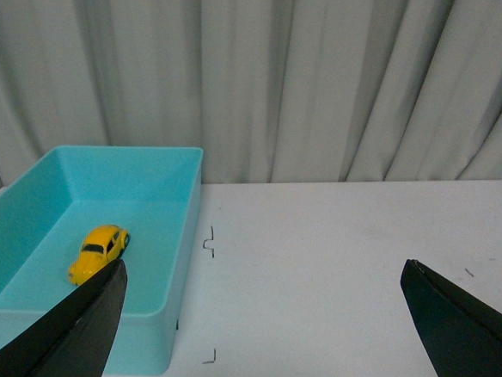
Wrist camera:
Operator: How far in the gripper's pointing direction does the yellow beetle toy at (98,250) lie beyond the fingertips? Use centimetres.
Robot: About 24.4 centimetres.
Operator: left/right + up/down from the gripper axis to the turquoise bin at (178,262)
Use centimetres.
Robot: Aligning the claw with the turquoise bin at (178,262) in the gripper's frame takes 5.6 centimetres to the left and 15.8 centimetres down.
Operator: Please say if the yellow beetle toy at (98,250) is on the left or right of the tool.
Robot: Confirmed: left.
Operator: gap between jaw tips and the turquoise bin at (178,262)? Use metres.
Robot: I'd put it at 0.243 metres.
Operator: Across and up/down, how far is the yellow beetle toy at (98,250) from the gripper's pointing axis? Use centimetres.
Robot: It's 16.4 centimetres to the left and 20.0 centimetres down in the gripper's frame.
